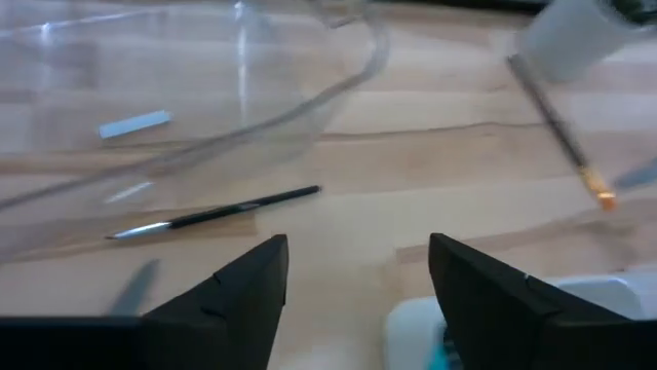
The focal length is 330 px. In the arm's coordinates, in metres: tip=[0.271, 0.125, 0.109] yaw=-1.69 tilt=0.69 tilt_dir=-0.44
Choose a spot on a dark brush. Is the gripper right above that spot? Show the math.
Dark brush: at (215, 214)
Where the gripper would land: (301, 270)
Offset right in the image ≈ -0.059 m
Offset up in the image ≈ 0.035 m
Image right, in the arm's axes = (cos(yaw), sin(yaw)) = (cos(-1.69), sin(-1.69)) = (-0.119, -0.993)
Image up, in the arm's axes = (-sin(yaw), cos(yaw)) = (0.993, -0.119)
Move = offset right · image right + offset up · image up = -0.059 · (-0.119, -0.993) + 0.035 · (0.993, -0.119) = (0.042, 0.054) m
Goal = tip + move = (0.271, 0.125) + (0.042, 0.054) = (0.313, 0.179) m
Distance to move = √(0.042² + 0.054²) = 0.068 m
Lined up (within 0.02 m)? 0.068 ≥ 0.02, so no
